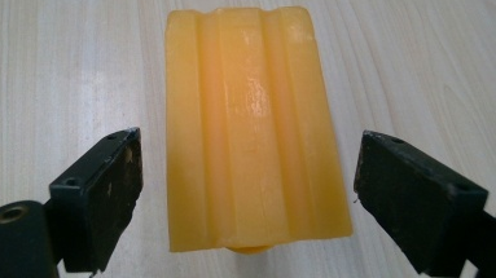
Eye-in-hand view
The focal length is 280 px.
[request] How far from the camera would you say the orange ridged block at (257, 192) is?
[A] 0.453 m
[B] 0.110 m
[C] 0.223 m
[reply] [B] 0.110 m
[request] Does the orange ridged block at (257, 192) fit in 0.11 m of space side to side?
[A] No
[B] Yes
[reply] [B] Yes
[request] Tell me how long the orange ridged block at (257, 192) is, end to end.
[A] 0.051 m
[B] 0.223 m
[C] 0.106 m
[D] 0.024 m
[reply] [C] 0.106 m
